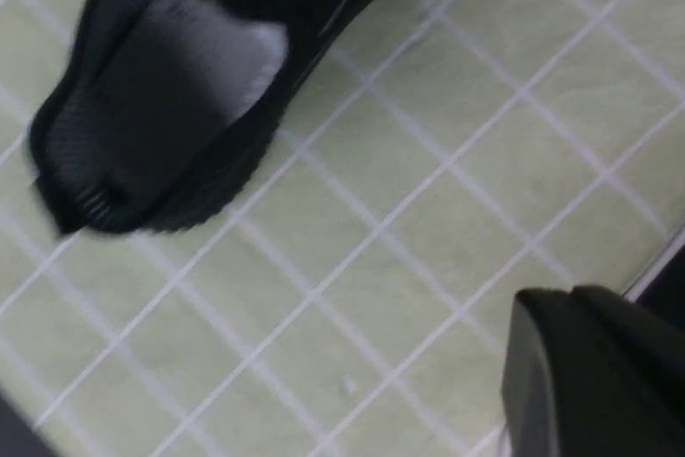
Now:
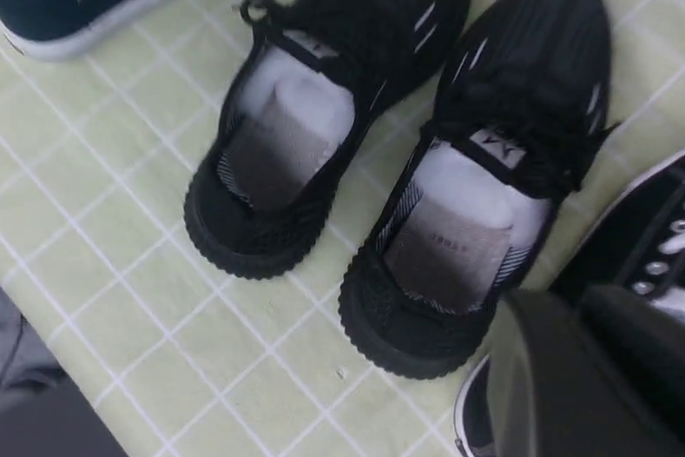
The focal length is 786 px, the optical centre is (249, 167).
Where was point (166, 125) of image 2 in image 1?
hidden
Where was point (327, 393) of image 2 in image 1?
[329, 415]
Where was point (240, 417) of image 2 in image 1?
[214, 446]
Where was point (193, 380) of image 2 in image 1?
[151, 398]
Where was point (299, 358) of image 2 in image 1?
[289, 371]
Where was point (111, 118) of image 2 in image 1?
[9, 33]
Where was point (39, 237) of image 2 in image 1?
out of view
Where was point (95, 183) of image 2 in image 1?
out of view
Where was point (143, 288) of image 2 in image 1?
[77, 278]
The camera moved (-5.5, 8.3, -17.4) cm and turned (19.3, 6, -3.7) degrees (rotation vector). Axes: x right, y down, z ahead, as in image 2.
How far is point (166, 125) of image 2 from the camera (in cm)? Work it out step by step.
In image 1: hidden, so can't triangulate
Depth by eye: about 51.8 cm
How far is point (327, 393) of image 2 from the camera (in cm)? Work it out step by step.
In image 1: (329, 415)
Lens distortion: small
With the camera's turn undone = (329, 415) rotated by (-19.3, -6, 3.7) degrees = (224, 756)
Disparity in y = 756 - 393 = 363 px
Pixels from centre = 756 - 167 = 589 px
Depth = (focal length * move down - pixels from centre * move ahead) / disparity = (786 * 8.3 - 589 * (-17.4)) / 363 = (6523.8 - (-10248.6)) / 363 = 16772.4 / 363 = 46.2 cm
